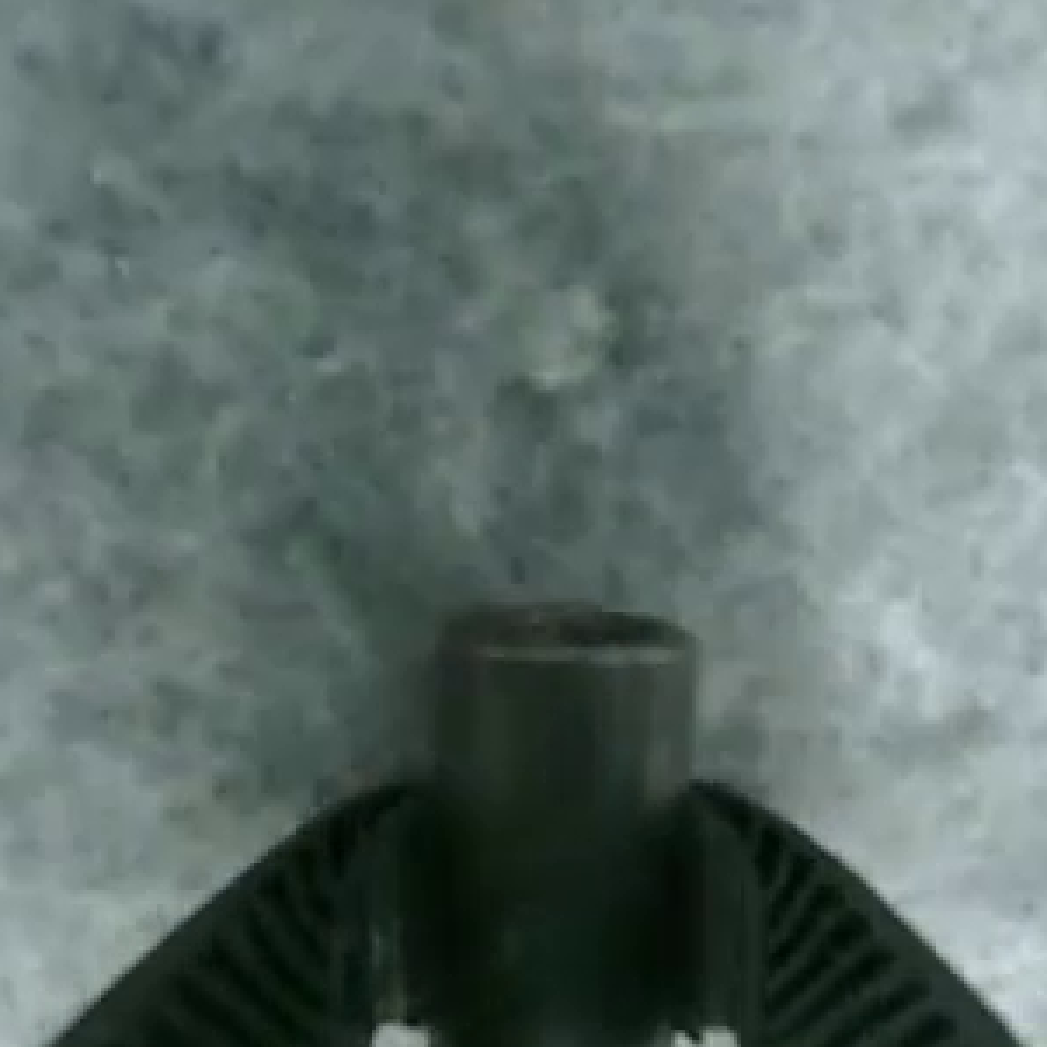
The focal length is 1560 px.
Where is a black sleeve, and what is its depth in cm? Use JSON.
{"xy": [561, 742], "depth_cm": 10.8}
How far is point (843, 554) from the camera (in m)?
0.13
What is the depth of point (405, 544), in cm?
12.5
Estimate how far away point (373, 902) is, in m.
0.11
